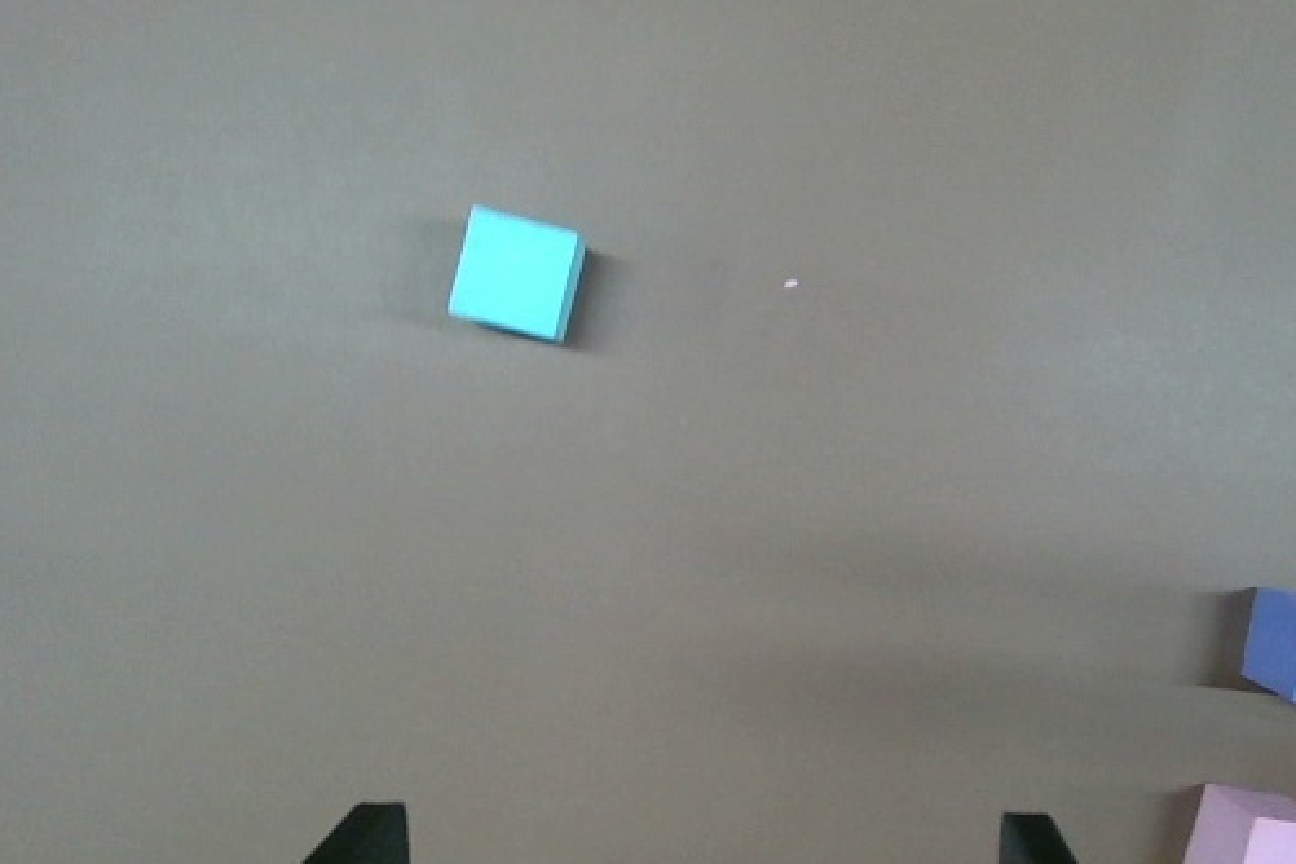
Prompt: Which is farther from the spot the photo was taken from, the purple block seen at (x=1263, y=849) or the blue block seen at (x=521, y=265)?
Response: The purple block

